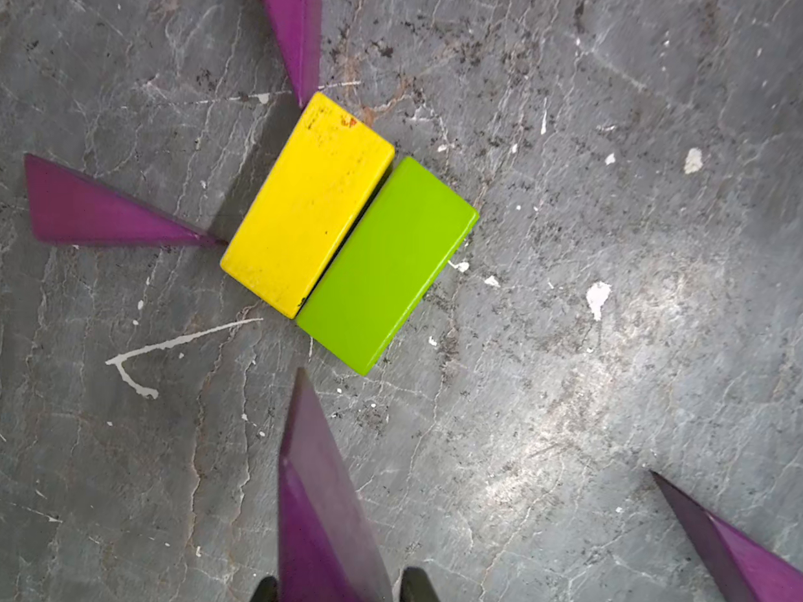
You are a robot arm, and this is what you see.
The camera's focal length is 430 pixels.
For my lab report, what is the width of the green brick at pixel (415, 226) (cm)? Number only.
Answer: 2.9
For my lab report, what is the width of the smooth yellow brick at pixel (332, 162) (cm)? Number only.
Answer: 2.9
Find the distance between the smooth yellow brick at pixel (332, 162) and the green brick at pixel (415, 226). I need it in cm. Number only.
Answer: 3.1
Distance of the green brick at pixel (415, 226) from the lens (cm)? Number only.
Answer: 13.2
